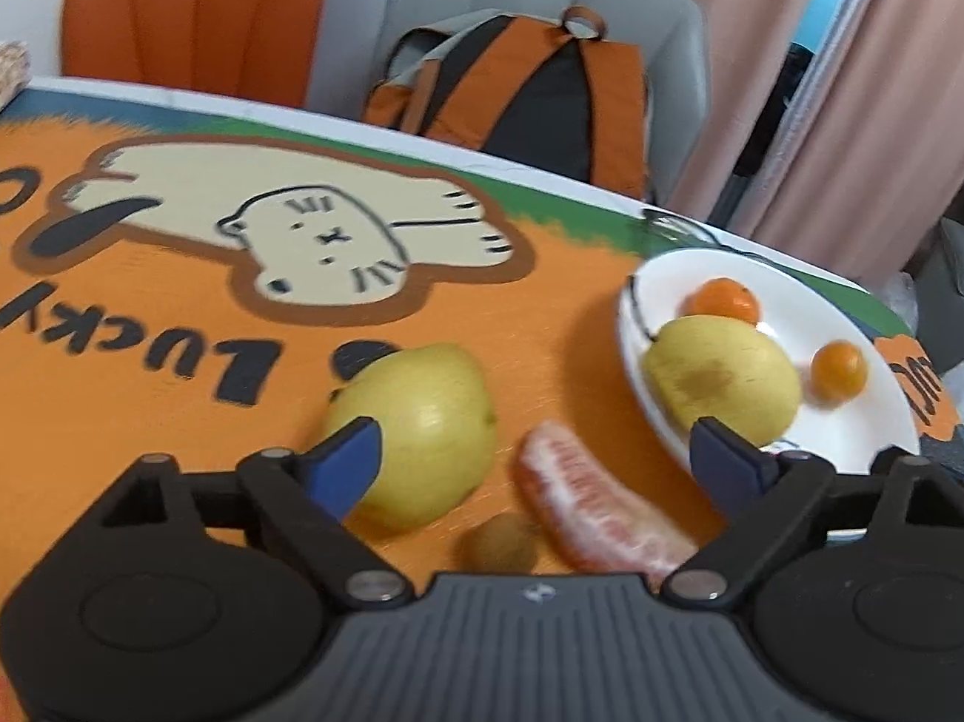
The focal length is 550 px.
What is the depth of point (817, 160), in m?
1.506
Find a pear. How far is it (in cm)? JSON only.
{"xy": [429, 402], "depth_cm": 18.2}
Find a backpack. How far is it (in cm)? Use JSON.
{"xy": [536, 92], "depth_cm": 63.8}
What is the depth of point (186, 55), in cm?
75.6
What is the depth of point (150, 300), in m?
0.237
